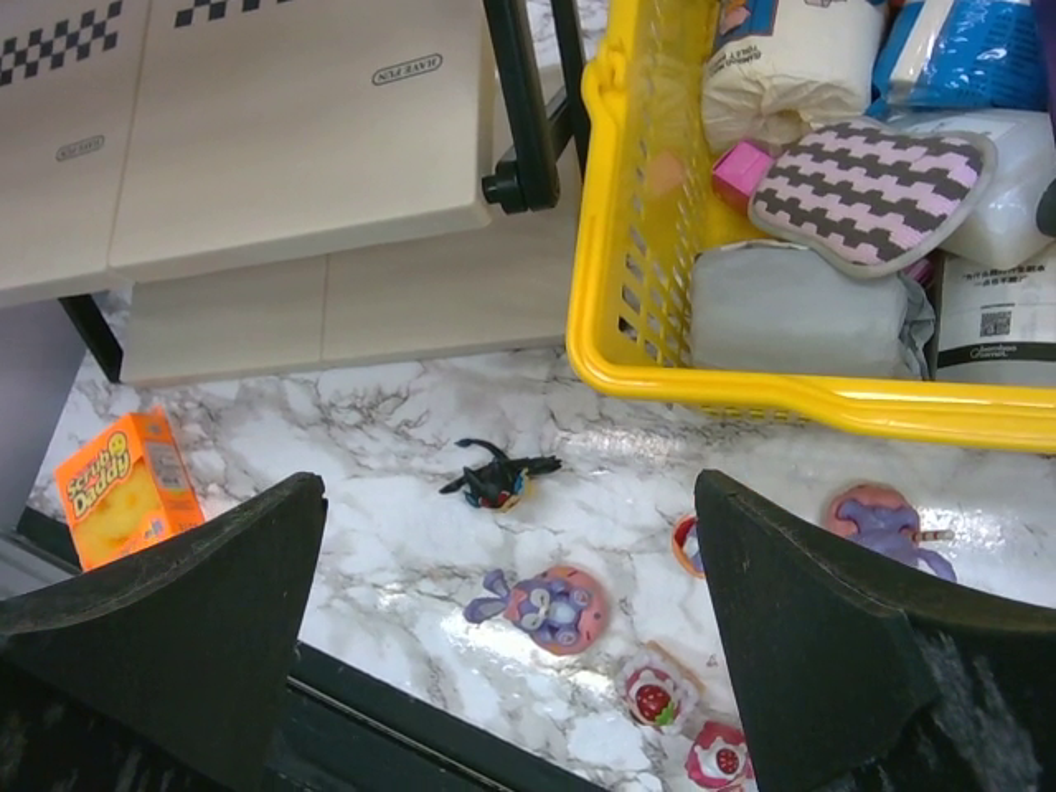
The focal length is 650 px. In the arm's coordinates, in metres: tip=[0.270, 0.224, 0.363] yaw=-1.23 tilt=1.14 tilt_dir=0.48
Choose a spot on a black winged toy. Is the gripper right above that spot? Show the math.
Black winged toy: at (497, 485)
Spot straight below the gripper: (668, 539)
Error right in the picture ≈ -0.111 m
Error up in the picture ≈ 0.038 m
Picture right, in the arm's axes = (cos(yaw), sin(yaw)) = (cos(-1.23), sin(-1.23)) = (0.334, -0.942)
Picture up, in the arm's axes = (-sin(yaw), cos(yaw)) = (0.942, 0.334)
Move = error right · picture right + error up · picture up = -0.111 · (0.334, -0.942) + 0.038 · (0.942, 0.334) = (-0.001, 0.117) m
Target = tip + move = (0.270, 0.224) + (-0.001, 0.117) = (0.269, 0.341) m
Distance to move = √((-0.001)² + 0.117²) = 0.117 m
Lined up (within 0.02 m)? 0.117 ≥ 0.02, so no
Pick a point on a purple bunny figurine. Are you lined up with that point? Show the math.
Purple bunny figurine: at (885, 528)
Spot straight below the gripper: (668, 539)
Error right in the picture ≈ 0.138 m
Error up in the picture ≈ 0.002 m
Picture right, in the arm's axes = (cos(yaw), sin(yaw)) = (cos(-1.23), sin(-1.23)) = (0.334, -0.942)
Picture up, in the arm's axes = (-sin(yaw), cos(yaw)) = (0.942, 0.334)
Move = error right · picture right + error up · picture up = 0.138 · (0.334, -0.942) + 0.002 · (0.942, 0.334) = (0.048, -0.129) m
Target = tip + move = (0.270, 0.224) + (0.048, -0.129) = (0.318, 0.095) m
Distance to move = √(0.048² + (-0.129)²) = 0.138 m
Lined up (within 0.02 m)? 0.138 ≥ 0.02, so no
